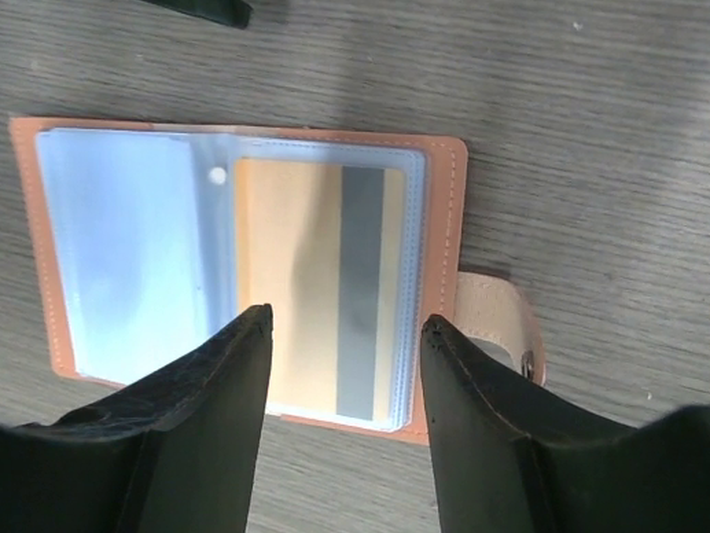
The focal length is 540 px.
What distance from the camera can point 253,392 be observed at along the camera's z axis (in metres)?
0.121

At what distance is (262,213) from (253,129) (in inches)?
1.06

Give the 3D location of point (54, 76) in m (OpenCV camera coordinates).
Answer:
(-0.105, -0.066, 0.184)

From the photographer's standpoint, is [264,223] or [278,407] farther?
[278,407]

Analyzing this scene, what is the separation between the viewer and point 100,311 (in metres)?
0.201

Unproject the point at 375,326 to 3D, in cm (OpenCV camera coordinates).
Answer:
(0.7, 1.9, 17.3)

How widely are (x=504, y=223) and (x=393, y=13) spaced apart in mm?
68

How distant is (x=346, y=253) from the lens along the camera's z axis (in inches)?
6.60

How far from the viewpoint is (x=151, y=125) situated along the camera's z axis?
0.585 ft

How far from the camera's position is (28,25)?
0.593 ft

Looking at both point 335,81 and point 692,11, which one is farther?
point 335,81

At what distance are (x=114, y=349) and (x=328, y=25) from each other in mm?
141

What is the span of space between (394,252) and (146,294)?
9.2cm

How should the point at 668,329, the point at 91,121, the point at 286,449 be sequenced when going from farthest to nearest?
1. the point at 286,449
2. the point at 91,121
3. the point at 668,329

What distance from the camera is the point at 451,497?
0.101 meters

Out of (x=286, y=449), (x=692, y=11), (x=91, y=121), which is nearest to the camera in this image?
(x=692, y=11)

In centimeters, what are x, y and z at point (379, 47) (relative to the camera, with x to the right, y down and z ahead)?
(0.7, -6.3, 15.4)

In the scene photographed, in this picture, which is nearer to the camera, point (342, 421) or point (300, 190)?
point (300, 190)

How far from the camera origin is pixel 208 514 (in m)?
0.085

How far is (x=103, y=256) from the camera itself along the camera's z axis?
19.2 centimetres

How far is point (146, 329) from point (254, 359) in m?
0.092

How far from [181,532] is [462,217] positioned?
117 mm

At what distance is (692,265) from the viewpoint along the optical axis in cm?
15.0
